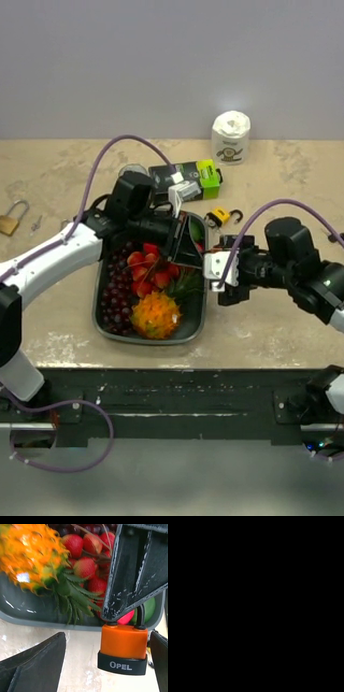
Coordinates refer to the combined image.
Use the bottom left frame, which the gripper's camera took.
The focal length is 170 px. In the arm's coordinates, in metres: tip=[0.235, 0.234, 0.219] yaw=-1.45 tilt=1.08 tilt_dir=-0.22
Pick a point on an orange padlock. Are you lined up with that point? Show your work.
Orange padlock: pixel (123, 649)
Going straight down, the gripper lands at: (107, 635)
Gap right in the picture ≈ 0.009 m
Gap up in the picture ≈ -0.012 m
Picture right, in the arm's axes = (cos(yaw), sin(yaw)) = (cos(-1.45), sin(-1.45)) = (0.121, -0.993)
Picture up, in the arm's axes = (-sin(yaw), cos(yaw)) = (0.993, 0.121)
Move = gap right × picture right + gap up × picture up = 0.009 × (0.121, -0.993) + (-0.012) × (0.993, 0.121) = (-0.011, -0.010) m
Goal = tip + move = (0.235, 0.234) + (-0.011, -0.010) = (0.224, 0.224) m
Distance to move = √((-0.011)² + (-0.010)²) = 0.015 m
Lined up (within 0.02 m)? 0.015 < 0.02, so yes
